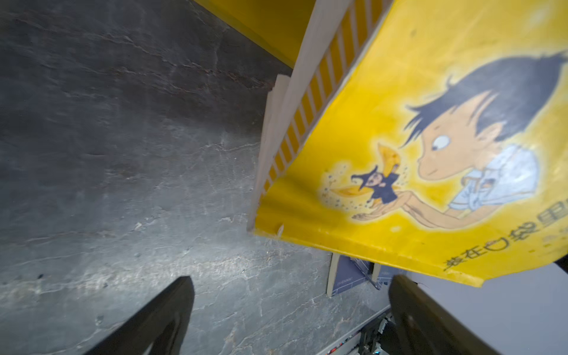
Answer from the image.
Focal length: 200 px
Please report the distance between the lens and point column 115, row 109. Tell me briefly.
5.4 inches or so.
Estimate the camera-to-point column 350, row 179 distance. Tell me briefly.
That's 3.5 inches.
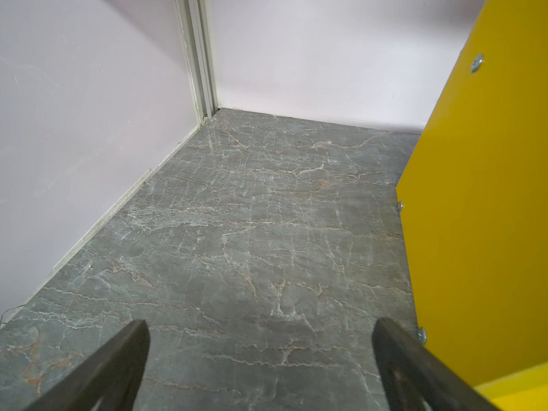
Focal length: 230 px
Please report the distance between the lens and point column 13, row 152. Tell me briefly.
7.5 inches or so.
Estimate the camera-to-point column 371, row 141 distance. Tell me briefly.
That's 14.5 inches.
